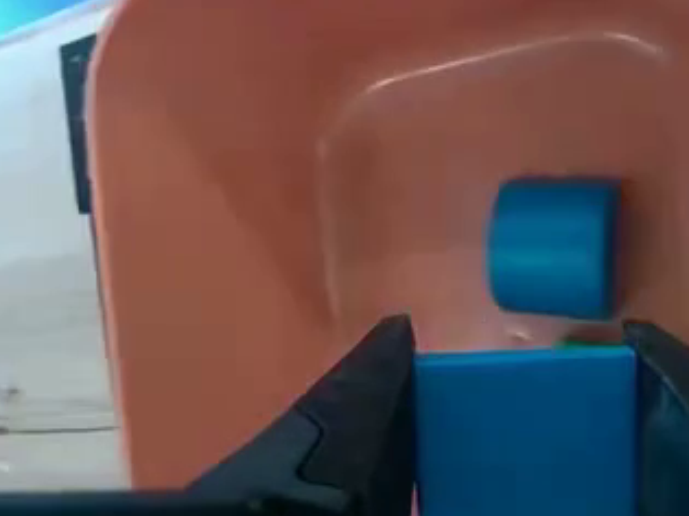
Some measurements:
Prompt: What depth would a depth sensor at the camera report for the blue block at (x=528, y=471)?
Response: 8.9 centimetres

Prompt: which one is more distant pixel (x=252, y=68) or pixel (x=425, y=462)
Response: pixel (x=252, y=68)

Prompt: How far back from the lens is pixel (x=414, y=60)?
Response: 20.7 centimetres

Prompt: Does pixel (x=125, y=219) fall at a range of less than 10 centimetres from the camera?
Response: no

